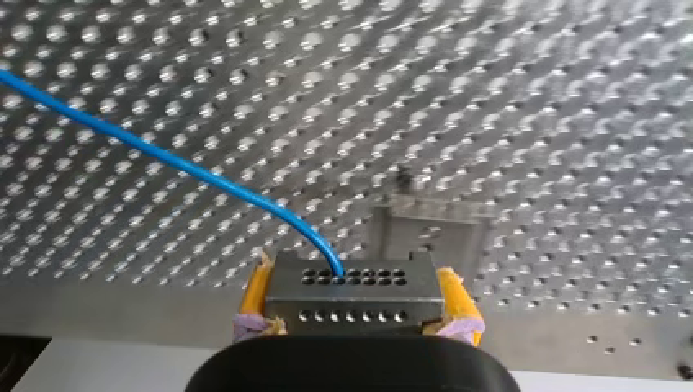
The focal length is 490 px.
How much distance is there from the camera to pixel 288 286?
119mm

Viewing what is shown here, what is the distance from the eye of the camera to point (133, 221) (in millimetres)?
333

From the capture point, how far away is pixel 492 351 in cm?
36.6

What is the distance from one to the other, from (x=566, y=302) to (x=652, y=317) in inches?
2.28

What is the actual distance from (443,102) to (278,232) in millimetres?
135

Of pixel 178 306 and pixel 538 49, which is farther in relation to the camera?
pixel 178 306

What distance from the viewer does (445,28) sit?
249mm

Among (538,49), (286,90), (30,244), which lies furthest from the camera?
(30,244)

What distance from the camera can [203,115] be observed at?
28.6 centimetres

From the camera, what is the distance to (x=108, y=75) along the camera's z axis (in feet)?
0.919

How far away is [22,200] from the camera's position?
0.332 m

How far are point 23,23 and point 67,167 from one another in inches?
3.44

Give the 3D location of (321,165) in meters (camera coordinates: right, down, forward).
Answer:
(-0.017, -0.027, 0.297)

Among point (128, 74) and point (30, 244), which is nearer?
point (128, 74)

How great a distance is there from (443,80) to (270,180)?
12.0 centimetres

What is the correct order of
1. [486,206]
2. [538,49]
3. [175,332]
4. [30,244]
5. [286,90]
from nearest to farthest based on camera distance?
[538,49] → [286,90] → [486,206] → [30,244] → [175,332]

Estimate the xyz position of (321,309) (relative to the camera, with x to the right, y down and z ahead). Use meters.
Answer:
(-0.006, 0.024, 0.116)

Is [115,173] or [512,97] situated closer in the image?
[512,97]

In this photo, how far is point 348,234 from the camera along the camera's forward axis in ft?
1.055

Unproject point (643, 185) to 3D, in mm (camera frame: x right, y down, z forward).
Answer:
(169, -14, 284)

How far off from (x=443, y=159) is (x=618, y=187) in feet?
0.335

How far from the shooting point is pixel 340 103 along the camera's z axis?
0.903 ft

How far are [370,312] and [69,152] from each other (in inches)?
10.58
